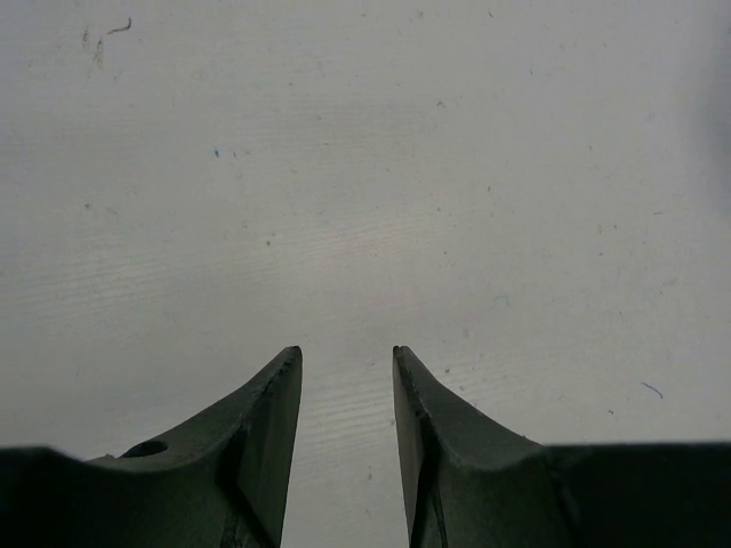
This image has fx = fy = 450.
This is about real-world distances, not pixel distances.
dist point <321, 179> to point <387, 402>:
15.0 centimeters
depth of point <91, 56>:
25.5 centimeters
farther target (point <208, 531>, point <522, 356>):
point <522, 356>
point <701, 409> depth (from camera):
36.4 centimeters
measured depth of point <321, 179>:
28.8 centimeters
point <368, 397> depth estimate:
28.4 centimeters
